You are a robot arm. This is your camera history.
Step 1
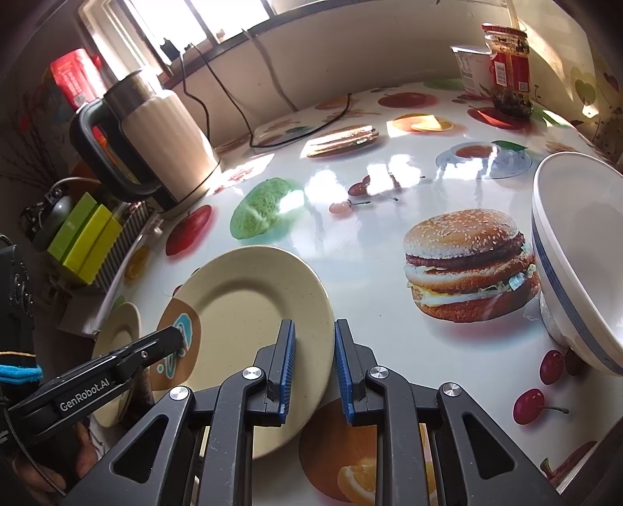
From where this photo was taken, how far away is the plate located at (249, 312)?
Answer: 15.2 cm
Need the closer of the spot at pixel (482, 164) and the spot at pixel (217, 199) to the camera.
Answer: The spot at pixel (482, 164)
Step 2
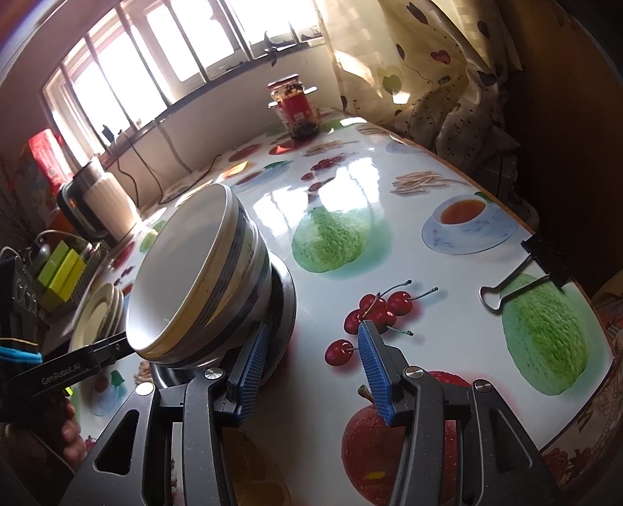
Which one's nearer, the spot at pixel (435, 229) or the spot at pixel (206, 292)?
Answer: The spot at pixel (206, 292)
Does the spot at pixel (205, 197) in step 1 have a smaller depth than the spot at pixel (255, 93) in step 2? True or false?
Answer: True
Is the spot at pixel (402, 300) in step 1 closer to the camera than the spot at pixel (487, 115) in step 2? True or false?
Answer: True
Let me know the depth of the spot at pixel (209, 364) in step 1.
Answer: 14.3 cm
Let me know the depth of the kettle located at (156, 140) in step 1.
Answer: 24.3 cm
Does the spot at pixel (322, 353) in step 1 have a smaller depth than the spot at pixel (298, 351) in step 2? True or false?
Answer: True
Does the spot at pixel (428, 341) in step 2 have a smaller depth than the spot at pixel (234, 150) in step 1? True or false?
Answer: True
